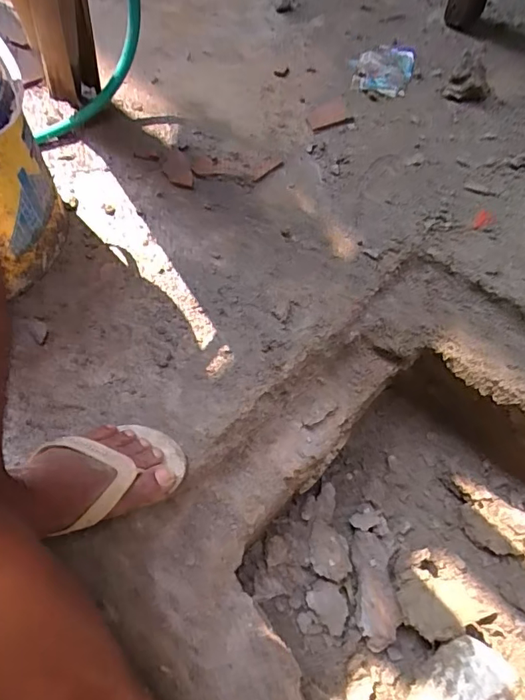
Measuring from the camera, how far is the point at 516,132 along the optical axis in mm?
763

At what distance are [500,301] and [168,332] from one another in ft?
1.42

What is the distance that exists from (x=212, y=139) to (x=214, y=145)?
1.3 centimetres

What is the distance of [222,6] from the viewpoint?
0.93 m

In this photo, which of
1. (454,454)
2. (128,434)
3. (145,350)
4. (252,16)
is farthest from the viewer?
(252,16)

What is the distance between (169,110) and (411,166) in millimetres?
403

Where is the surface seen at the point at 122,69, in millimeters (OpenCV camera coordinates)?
(-227, -456, 806)

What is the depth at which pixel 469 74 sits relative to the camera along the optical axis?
2.565ft

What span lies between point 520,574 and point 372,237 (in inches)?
20.33

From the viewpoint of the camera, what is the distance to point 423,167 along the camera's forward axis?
0.75m

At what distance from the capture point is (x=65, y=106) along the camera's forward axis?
783mm

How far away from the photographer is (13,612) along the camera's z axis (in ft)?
0.82

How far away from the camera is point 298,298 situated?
0.65 metres

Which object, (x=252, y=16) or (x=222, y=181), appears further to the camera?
(x=252, y=16)

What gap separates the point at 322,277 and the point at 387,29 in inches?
23.57

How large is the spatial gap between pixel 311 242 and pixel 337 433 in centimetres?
26.5

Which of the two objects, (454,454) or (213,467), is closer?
(213,467)

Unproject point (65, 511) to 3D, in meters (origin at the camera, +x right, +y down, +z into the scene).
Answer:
(-0.190, 0.156, 0.479)

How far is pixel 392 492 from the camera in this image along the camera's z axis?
75.8cm

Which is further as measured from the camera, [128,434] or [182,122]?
[182,122]

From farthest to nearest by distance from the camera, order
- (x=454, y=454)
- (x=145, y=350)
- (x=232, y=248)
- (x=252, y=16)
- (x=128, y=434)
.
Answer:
(x=252, y=16), (x=454, y=454), (x=232, y=248), (x=145, y=350), (x=128, y=434)

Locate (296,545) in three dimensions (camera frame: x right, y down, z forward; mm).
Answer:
(49, 278, 705)

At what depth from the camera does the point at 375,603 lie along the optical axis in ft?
2.14
